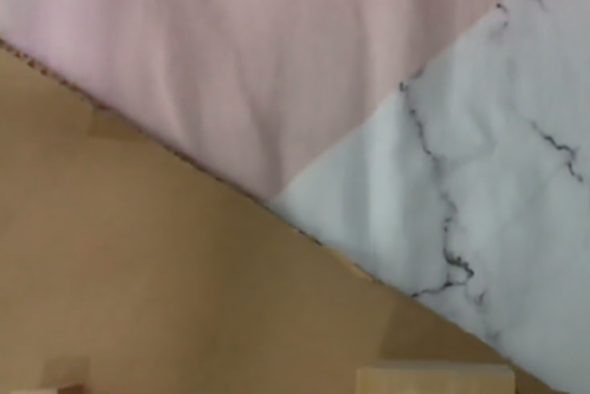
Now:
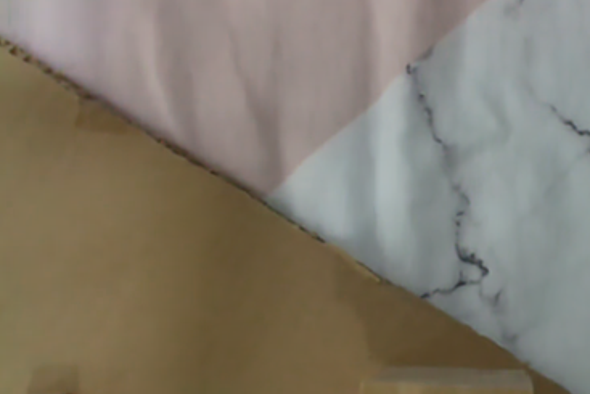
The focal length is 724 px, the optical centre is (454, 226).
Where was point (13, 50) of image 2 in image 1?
[31, 63]
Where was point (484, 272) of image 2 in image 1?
[470, 274]
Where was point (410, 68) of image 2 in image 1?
[403, 86]
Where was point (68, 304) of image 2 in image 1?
[79, 301]
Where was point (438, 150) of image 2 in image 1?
[428, 161]
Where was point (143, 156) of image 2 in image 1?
[153, 164]
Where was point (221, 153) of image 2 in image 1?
[226, 162]
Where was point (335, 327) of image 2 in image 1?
[331, 324]
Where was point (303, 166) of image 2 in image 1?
[302, 174]
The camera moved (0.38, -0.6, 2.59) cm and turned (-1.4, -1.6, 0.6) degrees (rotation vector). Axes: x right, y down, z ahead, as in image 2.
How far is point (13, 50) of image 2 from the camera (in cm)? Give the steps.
Same point in image 1: (31, 63)
Lens distortion: small
Corrected for the turn = (31, 63) rotated by (1.4, 1.6, -0.6) degrees = (54, 51)
Shift in x = 54 - 13 = 41 px
Pixels from centre = 54 - 454 = -400 px
Depth = (focal length × move right - pixels from centre × move ahead) / shift = (724 × 0.38 - (-400) × 2.59) / 41 = (275.12 - (-1036)) / 41 = 1311.12 / 41 = 32.0 cm
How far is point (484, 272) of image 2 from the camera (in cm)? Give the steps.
Same point in image 1: (470, 274)
Lens distortion: small
Corrected for the turn = (470, 274) rotated by (1.4, 1.6, -0.6) degrees = (491, 256)
Shift in y = 256 - 272 = -16 px
Pixels from centre = 256 - 226 = 30 px
Depth = (focal length × move down - pixels from centre × move ahead) / shift = (724 × (-0.6) - 30 × 2.59) / (-16) = (-434.4 - 77.7) / (-16) = -512.1 / (-16) = 32.0 cm
